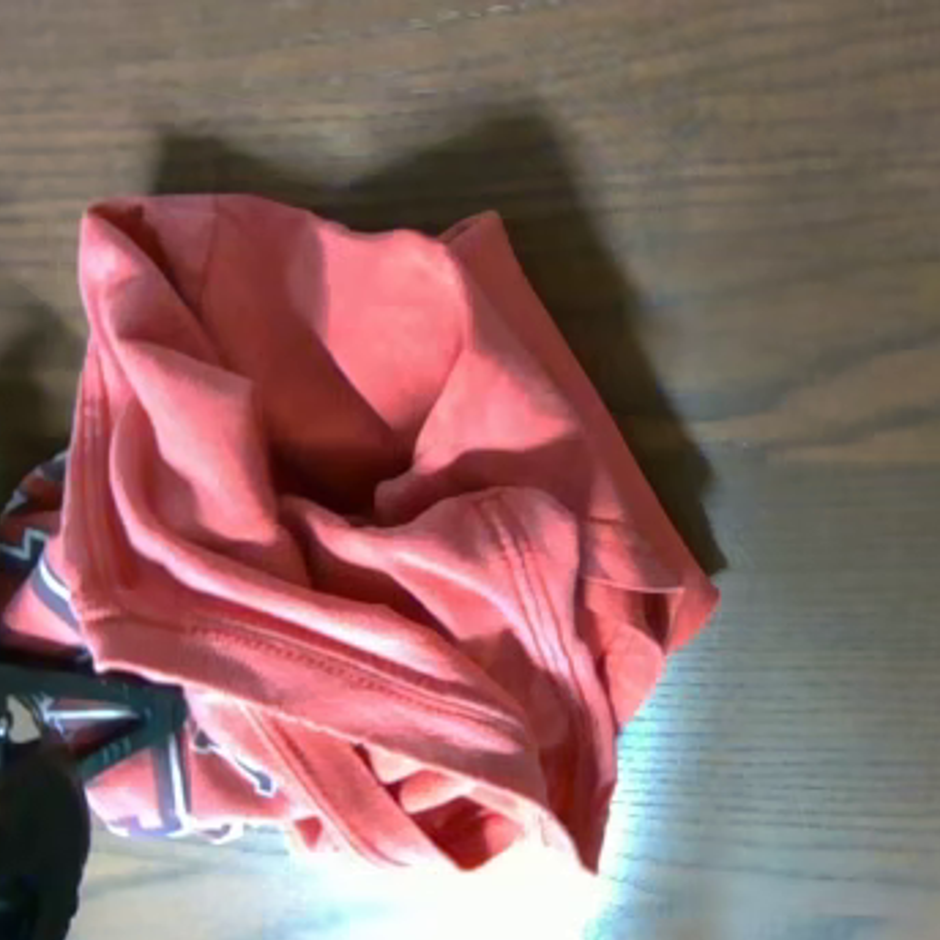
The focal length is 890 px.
How far ahead of the fingertips is the coral cloth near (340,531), measured along the gripper's pointing direction? (in millimetres) Leave out the unit.
Answer:
152
Operator question: is the coral cloth to the gripper's left in this view? Return a boolean.
Answer:
true
